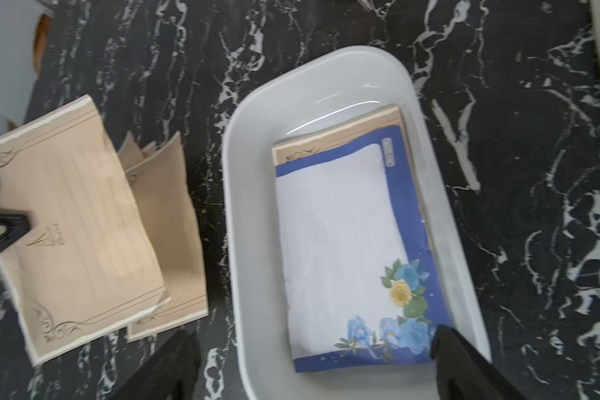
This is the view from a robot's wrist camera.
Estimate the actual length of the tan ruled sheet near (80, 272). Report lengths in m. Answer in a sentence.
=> I'd guess 0.183 metres.
